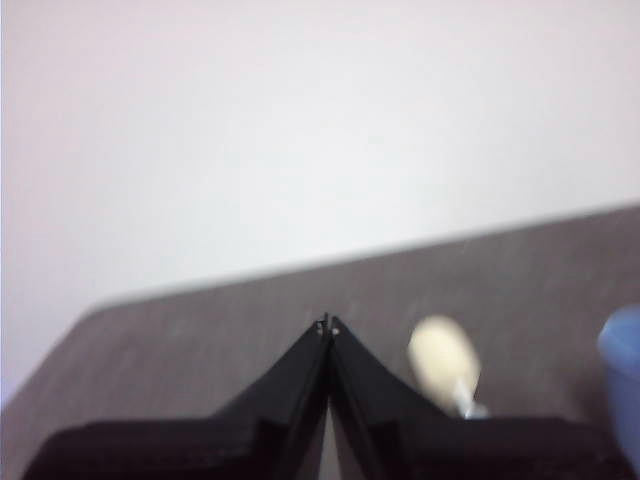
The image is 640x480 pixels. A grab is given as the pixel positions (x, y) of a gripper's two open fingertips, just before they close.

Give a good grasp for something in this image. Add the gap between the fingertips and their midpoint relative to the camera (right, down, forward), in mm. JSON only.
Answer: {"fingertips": [[411, 383], [486, 366]], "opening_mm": 74, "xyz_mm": [116, 128, 434]}

